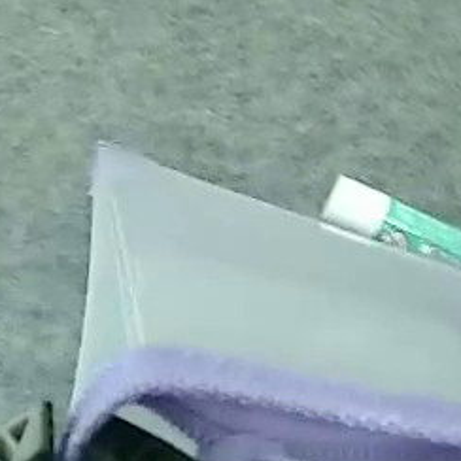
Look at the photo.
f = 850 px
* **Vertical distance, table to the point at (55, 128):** 0 centimetres
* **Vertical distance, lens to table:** 23 centimetres
